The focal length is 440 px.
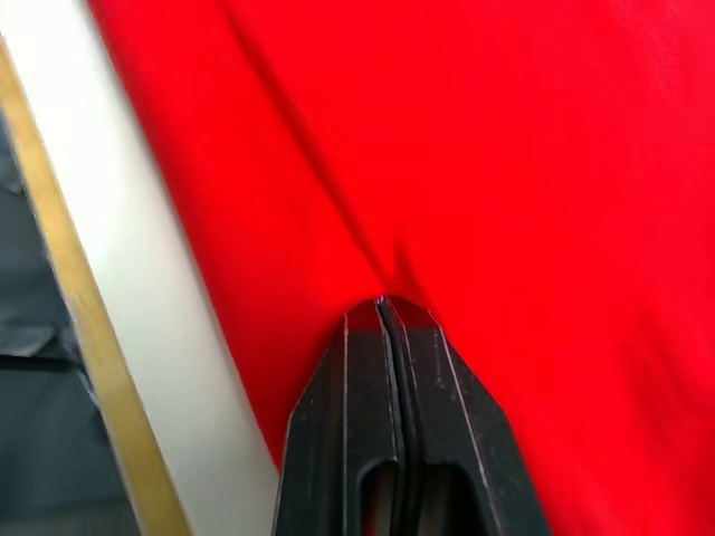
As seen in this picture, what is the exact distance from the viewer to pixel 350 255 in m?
0.100

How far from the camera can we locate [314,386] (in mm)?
67

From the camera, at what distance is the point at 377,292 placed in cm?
9.7

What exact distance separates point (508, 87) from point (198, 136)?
0.083 meters

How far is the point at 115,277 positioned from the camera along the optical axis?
3.85 inches

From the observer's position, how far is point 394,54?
0.117 metres

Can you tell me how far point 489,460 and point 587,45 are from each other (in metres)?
0.125

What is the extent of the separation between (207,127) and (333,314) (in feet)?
0.182

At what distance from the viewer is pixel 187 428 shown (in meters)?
0.091

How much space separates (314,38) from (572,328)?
0.097 meters

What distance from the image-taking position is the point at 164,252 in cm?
10.0

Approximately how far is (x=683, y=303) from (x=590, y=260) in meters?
0.024

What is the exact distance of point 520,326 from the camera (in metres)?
0.097

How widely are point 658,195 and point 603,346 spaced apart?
45 millimetres

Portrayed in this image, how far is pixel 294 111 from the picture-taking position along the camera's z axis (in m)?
0.109

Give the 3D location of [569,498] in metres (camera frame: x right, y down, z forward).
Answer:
(0.041, 0.045, 0.084)

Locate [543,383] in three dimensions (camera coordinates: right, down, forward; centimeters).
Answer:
(4.0, 2.5, 9.4)

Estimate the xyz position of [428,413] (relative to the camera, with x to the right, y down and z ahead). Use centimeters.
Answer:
(1.0, 2.0, 6.1)

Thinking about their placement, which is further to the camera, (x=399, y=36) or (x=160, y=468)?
(x=399, y=36)
